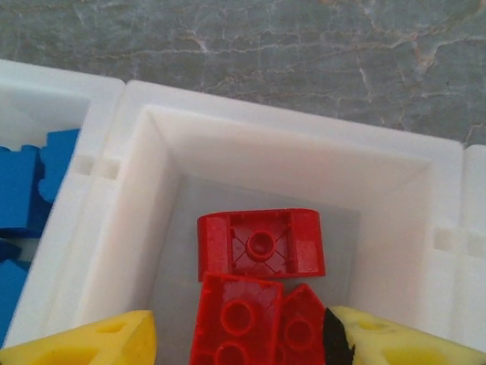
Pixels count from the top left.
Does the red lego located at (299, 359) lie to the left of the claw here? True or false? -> false
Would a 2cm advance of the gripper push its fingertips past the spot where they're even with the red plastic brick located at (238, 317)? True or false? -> false
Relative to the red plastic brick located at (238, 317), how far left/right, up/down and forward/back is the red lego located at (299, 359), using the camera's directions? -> 2.4cm to the right, 1.7cm down, 0.1cm forward
